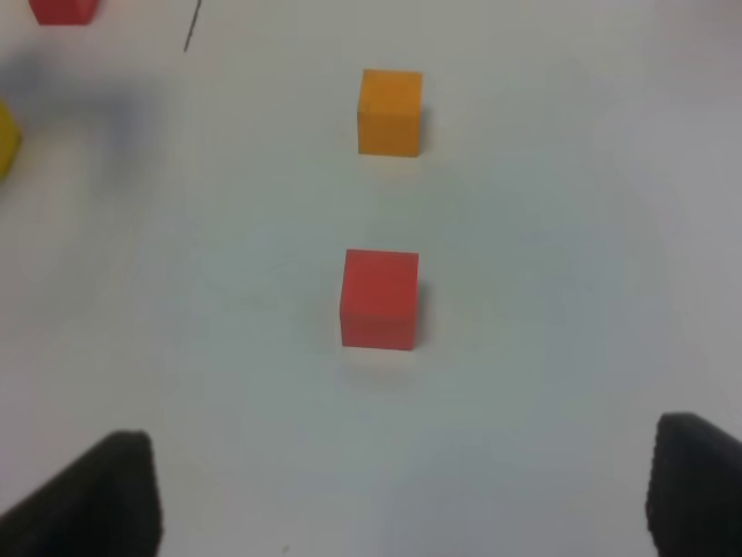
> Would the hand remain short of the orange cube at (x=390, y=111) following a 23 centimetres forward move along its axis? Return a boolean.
true
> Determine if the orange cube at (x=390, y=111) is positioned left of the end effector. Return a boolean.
false
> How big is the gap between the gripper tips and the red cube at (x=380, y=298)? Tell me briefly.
From the fingertips, the distance to the red cube at (x=380, y=298) comes to 24.9 centimetres.
